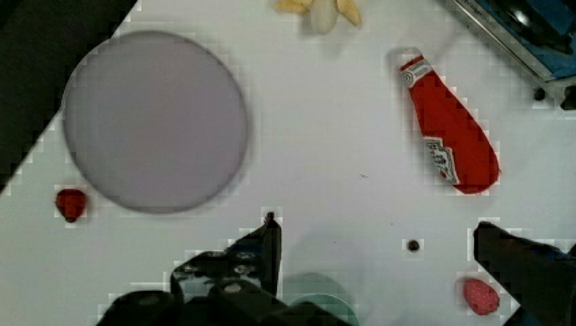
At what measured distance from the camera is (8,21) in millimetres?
1149

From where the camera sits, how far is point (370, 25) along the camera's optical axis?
1.721 ft

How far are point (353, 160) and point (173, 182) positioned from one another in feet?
0.73

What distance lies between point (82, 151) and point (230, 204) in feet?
0.60

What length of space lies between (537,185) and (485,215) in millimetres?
74

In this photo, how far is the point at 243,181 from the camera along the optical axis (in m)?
0.52

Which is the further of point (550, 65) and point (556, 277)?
point (550, 65)

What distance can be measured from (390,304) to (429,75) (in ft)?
0.93

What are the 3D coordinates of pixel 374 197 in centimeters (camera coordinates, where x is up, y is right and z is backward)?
(-4.7, 10.0, -52.3)

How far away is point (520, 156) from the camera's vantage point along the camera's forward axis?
1.724 feet

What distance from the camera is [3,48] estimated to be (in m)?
1.15

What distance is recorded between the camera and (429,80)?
506mm

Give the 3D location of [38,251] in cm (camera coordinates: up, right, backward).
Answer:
(-11.4, -31.7, -52.3)

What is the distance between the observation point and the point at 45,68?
1.15 meters

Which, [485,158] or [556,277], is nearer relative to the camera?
[556,277]

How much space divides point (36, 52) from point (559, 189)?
1256 mm

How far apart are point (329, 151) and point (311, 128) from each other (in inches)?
1.43

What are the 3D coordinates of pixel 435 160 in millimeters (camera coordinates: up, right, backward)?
(-1, 173, -517)

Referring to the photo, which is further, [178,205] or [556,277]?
[178,205]

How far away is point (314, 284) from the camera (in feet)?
1.70

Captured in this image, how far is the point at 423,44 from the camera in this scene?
526mm
